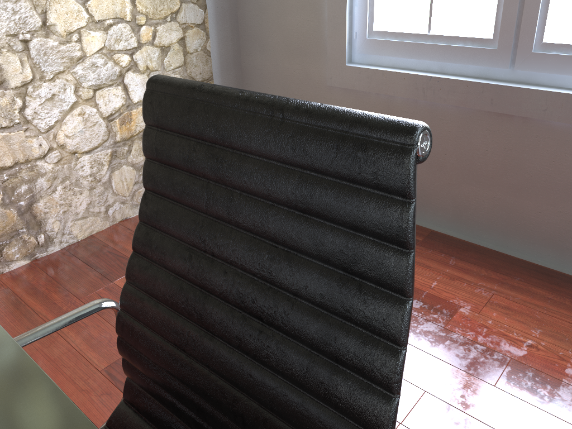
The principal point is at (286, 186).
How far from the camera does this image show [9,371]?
0.59 meters

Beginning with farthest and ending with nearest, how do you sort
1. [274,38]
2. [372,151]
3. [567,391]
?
[274,38] > [567,391] > [372,151]

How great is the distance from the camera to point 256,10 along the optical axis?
2.62m

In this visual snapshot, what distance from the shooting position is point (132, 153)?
2409mm

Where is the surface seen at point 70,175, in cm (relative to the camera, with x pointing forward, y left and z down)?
(220, 96, -5)

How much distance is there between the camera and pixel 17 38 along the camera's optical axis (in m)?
1.90

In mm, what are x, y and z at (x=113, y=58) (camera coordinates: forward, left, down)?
(2216, 772, -573)

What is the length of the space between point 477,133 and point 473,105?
117mm

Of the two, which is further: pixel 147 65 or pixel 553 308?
pixel 147 65

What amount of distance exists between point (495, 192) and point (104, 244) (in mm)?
1742

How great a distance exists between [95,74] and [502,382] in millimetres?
1959

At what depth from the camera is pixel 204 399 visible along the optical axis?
687 millimetres

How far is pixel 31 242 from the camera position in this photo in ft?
7.01

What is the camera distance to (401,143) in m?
0.46

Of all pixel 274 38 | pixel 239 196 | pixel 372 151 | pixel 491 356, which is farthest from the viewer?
pixel 274 38

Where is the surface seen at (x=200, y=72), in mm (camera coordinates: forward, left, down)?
(2609, 452, -601)

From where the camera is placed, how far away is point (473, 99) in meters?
2.00

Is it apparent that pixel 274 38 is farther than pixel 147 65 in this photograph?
Yes

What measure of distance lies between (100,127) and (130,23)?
488 mm

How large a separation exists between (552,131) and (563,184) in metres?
0.21

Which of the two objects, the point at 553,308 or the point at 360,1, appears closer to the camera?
the point at 553,308

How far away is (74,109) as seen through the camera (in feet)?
7.01

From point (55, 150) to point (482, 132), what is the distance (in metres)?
1.80
